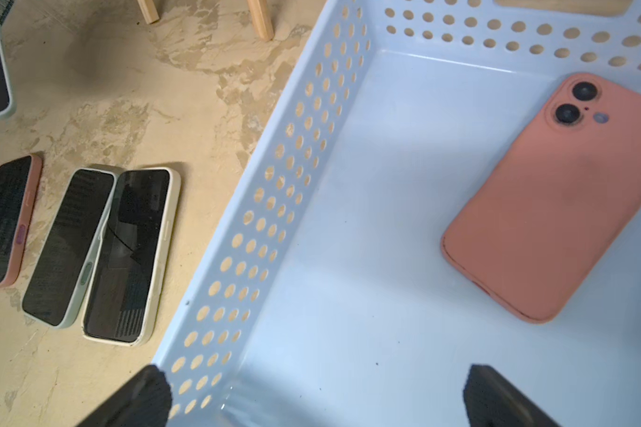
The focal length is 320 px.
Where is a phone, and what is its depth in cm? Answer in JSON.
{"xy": [563, 199], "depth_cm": 19.8}
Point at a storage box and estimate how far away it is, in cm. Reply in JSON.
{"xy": [432, 15], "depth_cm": 23.1}
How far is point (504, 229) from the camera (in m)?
0.20
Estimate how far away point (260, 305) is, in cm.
24.4
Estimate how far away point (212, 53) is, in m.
0.36
